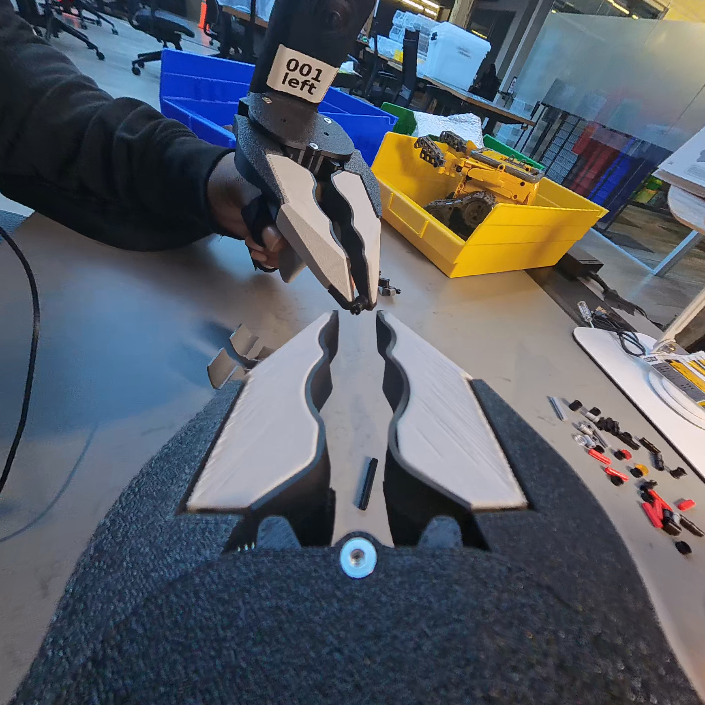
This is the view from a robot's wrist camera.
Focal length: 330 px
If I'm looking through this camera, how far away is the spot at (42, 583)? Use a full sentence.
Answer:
From where the picture was taken, the spot at (42, 583) is about 0.133 m away.
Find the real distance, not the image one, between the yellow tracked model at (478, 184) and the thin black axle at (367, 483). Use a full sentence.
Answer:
The straight-line distance between the yellow tracked model at (478, 184) and the thin black axle at (367, 483) is 0.418 m.
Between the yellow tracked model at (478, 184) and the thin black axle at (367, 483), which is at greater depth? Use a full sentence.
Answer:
In terms of distance to the camera, between the yellow tracked model at (478, 184) and the thin black axle at (367, 483) the larger belongs to the yellow tracked model.
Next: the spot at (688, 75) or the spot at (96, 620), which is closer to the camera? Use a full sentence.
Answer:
Between the spot at (96, 620) and the spot at (688, 75), the nearer to the camera turns out to be the spot at (96, 620).
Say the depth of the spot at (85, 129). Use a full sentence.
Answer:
From where the picture was taken, the spot at (85, 129) is about 0.267 m away.
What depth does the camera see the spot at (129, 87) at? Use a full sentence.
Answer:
The spot at (129, 87) sits 2.811 m from the camera.
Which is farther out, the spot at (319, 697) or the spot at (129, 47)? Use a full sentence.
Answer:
Comparing the spot at (319, 697) with the spot at (129, 47), the object at greater depth is the spot at (129, 47).
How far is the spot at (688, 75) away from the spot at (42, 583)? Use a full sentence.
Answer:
The distance of the spot at (688, 75) from the spot at (42, 583) is about 5.418 m.
